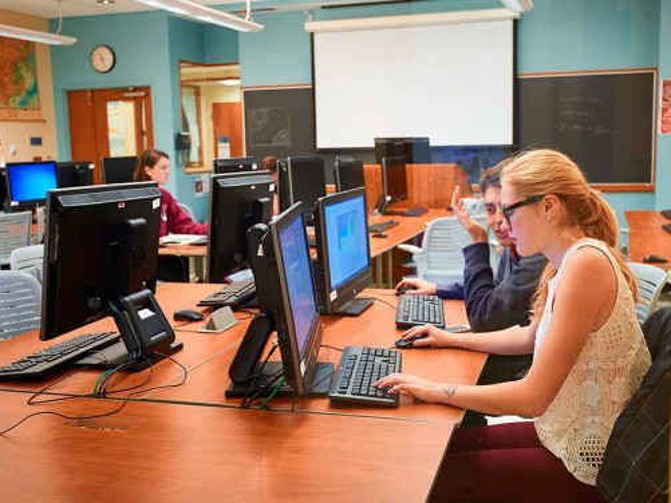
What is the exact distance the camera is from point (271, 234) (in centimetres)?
156

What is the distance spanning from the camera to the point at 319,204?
7.88ft

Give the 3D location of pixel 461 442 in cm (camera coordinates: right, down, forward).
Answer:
(35, 53, 205)

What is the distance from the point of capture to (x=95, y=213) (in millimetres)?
1985

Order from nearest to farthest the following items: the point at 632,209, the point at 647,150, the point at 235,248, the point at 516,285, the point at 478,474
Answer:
the point at 478,474, the point at 516,285, the point at 235,248, the point at 632,209, the point at 647,150

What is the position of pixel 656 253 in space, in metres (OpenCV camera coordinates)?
(1.25, 0.01, 2.84)

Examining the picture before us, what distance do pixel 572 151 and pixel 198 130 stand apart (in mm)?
4996

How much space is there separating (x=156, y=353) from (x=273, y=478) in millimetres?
921

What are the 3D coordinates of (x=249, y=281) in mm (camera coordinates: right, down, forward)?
(-356, 125, 3090)

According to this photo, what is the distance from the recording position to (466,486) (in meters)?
1.86

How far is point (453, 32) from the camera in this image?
775cm

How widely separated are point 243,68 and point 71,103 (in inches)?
100

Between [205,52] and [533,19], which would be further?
[205,52]

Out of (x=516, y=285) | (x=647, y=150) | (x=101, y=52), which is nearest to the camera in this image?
(x=516, y=285)

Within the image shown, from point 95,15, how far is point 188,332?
26.3ft

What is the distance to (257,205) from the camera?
2.87 meters

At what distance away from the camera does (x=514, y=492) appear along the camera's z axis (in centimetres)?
178

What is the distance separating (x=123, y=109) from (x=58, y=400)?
831cm

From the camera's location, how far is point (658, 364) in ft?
4.77

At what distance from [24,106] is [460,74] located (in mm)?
5398

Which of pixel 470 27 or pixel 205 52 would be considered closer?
pixel 470 27

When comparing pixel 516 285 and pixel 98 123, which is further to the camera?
pixel 98 123

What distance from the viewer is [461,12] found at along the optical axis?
25.1ft
